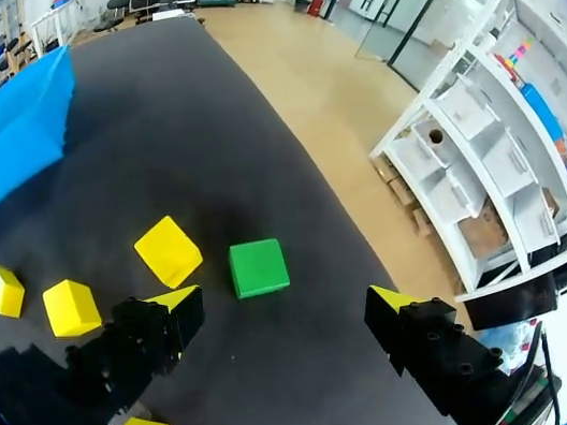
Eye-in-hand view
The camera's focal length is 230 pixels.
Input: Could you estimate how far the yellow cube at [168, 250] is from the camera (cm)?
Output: 11 cm
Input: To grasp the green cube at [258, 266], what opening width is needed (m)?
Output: 0.03 m
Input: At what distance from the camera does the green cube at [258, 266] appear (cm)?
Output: 13 cm
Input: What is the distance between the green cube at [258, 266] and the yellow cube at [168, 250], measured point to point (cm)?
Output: 5 cm
